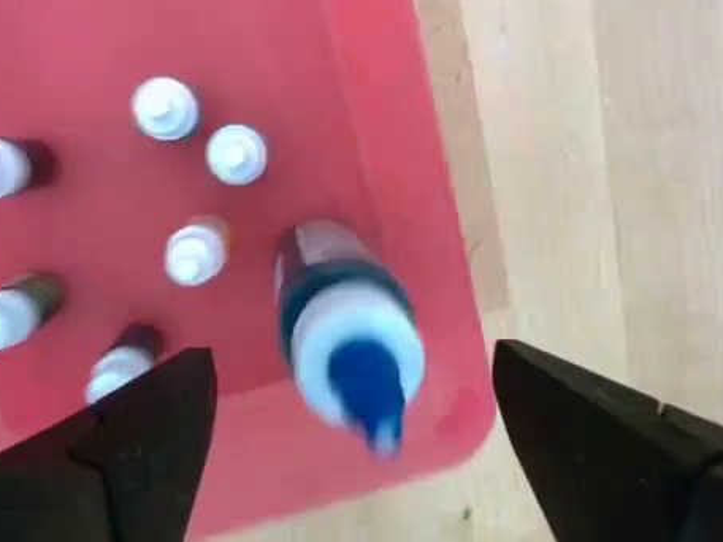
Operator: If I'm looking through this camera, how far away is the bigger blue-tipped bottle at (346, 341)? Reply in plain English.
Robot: Depth: 0.107 m.
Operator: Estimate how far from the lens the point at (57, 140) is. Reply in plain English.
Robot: Close to 0.169 m.
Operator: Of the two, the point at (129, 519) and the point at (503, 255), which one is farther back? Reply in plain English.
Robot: I think the point at (503, 255).
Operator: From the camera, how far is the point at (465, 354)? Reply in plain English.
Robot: It's roughly 0.221 m from the lens.
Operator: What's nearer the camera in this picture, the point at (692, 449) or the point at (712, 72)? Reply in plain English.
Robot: That's the point at (692, 449).
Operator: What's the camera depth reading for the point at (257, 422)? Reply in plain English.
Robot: Around 0.210 m.
